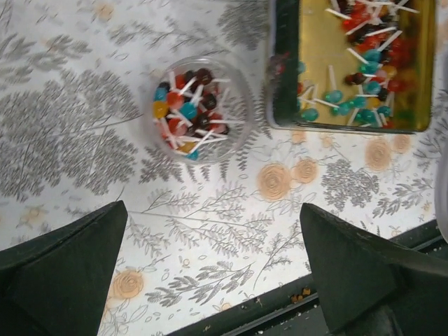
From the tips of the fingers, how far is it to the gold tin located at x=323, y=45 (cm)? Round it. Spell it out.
Twenty-seven centimetres

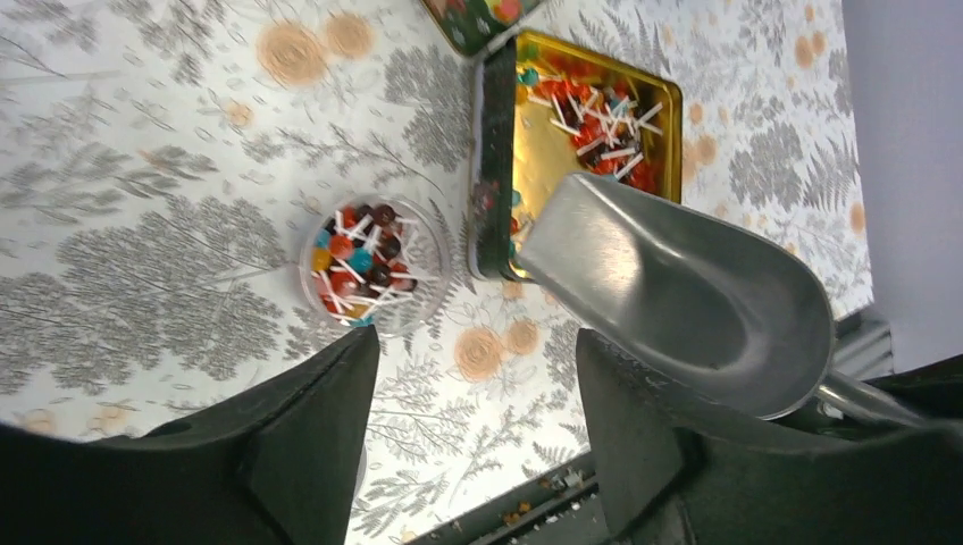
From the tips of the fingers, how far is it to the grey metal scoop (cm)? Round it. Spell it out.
Thirteen centimetres

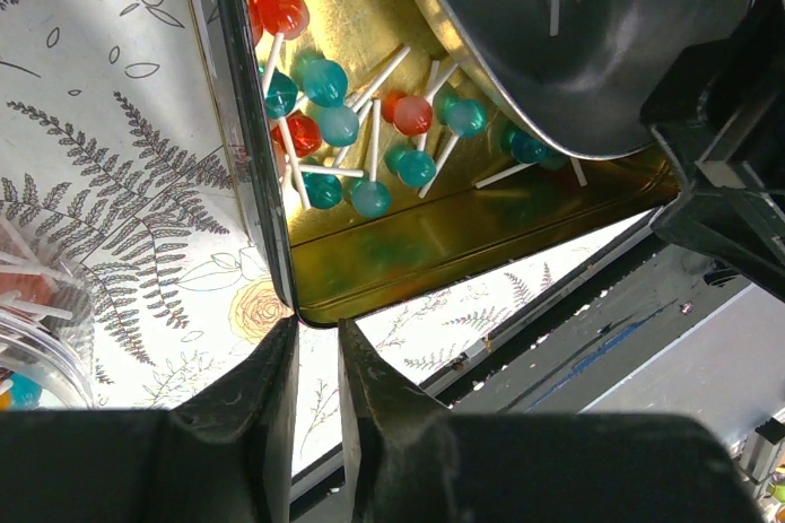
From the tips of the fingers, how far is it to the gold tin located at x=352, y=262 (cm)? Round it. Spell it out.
Four centimetres

